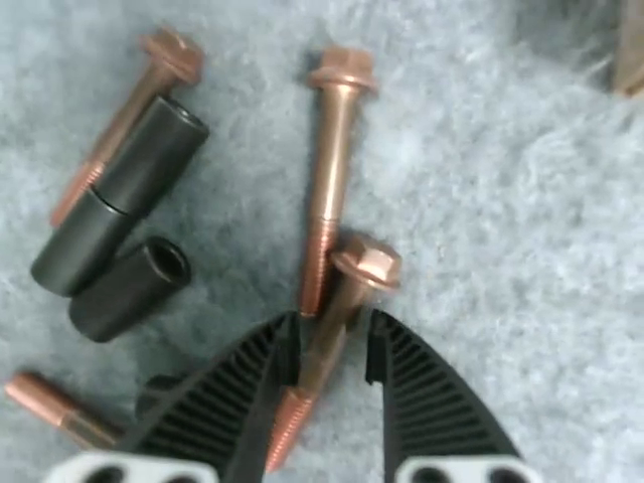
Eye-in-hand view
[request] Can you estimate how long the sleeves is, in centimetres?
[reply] 3.6 centimetres.
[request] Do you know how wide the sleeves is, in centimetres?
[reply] 1.8 centimetres.
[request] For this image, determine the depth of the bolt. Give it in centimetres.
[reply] 11.7 centimetres.
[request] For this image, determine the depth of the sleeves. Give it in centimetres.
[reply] 12.9 centimetres.
